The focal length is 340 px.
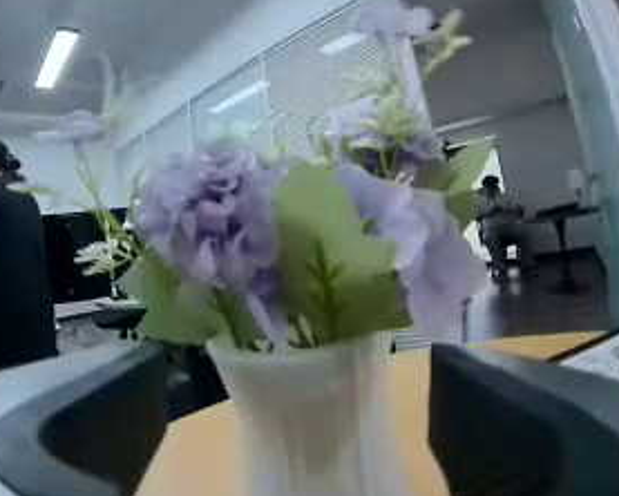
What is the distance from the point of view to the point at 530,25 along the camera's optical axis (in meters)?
2.841

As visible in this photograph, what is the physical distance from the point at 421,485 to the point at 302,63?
216.7cm

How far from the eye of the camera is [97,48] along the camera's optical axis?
10.285ft

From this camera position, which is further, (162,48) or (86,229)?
(162,48)

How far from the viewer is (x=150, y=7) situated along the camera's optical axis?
2.695 m

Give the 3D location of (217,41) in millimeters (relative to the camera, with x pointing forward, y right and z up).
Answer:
(2448, -779, 1739)

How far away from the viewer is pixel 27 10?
223.0cm

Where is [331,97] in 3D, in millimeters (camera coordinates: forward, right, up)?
(1852, 140, 885)

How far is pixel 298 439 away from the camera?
0.390ft

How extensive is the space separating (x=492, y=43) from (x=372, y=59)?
8.709ft

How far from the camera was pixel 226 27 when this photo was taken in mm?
2360

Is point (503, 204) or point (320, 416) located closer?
point (320, 416)

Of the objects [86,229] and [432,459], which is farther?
[86,229]

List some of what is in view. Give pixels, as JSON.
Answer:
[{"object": "flowers", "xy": [291, 231]}]

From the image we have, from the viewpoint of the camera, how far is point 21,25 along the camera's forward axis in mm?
2404

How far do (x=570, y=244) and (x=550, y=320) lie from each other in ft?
6.471

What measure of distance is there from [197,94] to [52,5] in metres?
1.923

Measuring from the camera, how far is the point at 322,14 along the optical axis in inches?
69.12
